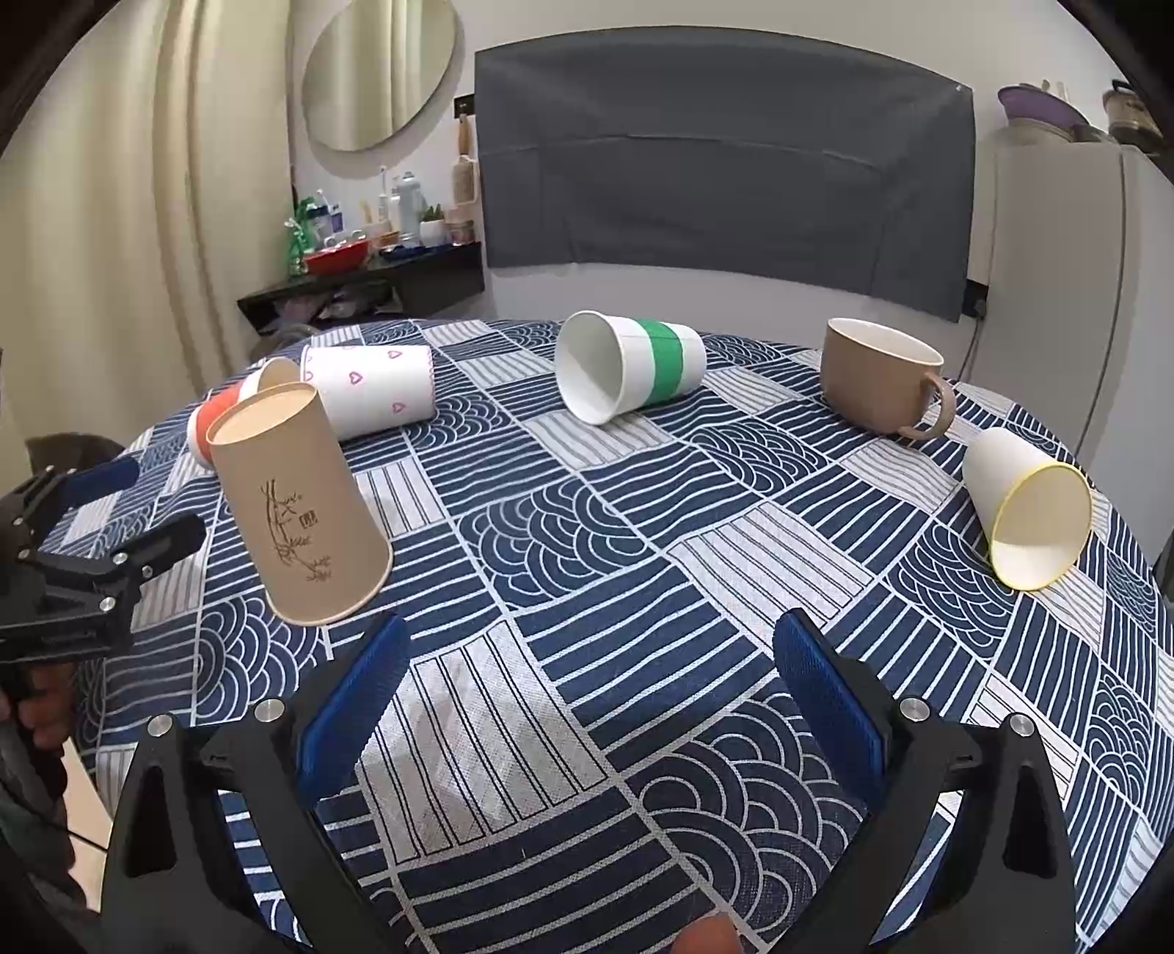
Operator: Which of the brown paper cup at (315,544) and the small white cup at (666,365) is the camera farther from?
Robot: The small white cup.
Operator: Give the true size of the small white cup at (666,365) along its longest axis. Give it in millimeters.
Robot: 105 mm.
